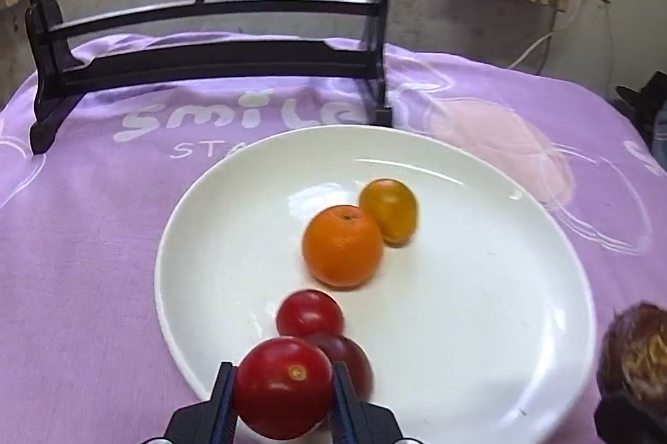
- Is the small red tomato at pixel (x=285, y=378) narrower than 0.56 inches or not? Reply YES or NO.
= NO.
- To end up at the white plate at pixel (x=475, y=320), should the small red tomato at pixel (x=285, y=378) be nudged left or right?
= right
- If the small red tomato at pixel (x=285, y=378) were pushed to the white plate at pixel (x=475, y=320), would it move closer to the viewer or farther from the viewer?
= farther
